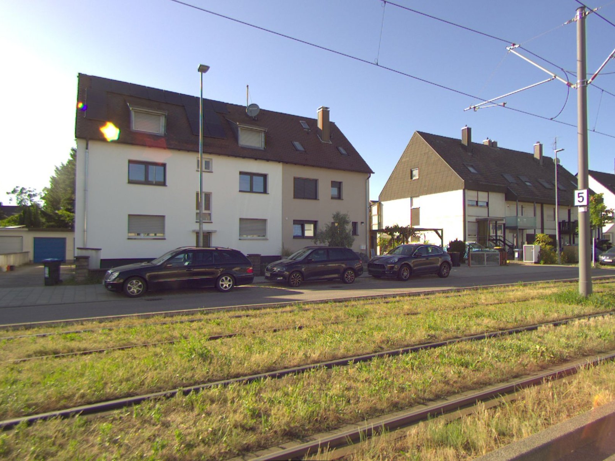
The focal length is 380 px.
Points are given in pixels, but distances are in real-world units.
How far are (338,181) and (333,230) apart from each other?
6579 millimetres

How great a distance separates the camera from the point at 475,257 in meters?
28.1

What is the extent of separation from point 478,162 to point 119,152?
1299 inches

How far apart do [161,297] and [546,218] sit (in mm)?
41855

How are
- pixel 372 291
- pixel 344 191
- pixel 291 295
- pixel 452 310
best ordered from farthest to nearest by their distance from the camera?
pixel 344 191
pixel 372 291
pixel 291 295
pixel 452 310

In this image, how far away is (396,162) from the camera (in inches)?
1612

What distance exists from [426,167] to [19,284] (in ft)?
109

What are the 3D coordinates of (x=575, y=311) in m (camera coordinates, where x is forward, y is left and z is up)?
(7.99, -5.61, -1.64)

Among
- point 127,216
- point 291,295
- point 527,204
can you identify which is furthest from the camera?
point 527,204

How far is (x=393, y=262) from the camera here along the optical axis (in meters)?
16.7

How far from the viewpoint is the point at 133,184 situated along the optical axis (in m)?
20.3

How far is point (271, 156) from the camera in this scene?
2417cm

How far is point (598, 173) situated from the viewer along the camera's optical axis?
2106 inches

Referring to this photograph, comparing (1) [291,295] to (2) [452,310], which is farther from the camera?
(1) [291,295]

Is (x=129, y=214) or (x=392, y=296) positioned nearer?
(x=392, y=296)

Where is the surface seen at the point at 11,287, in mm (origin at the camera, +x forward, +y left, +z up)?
(12179, 9645, -1782)

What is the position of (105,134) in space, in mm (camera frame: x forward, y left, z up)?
(19331, 10398, 4742)

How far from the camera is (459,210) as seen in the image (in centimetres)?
3383

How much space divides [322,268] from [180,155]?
11.6 meters

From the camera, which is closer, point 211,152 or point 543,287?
point 543,287

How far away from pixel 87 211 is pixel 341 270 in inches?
527

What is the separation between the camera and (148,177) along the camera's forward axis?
24673 millimetres

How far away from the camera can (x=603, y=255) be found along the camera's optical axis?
28.4m
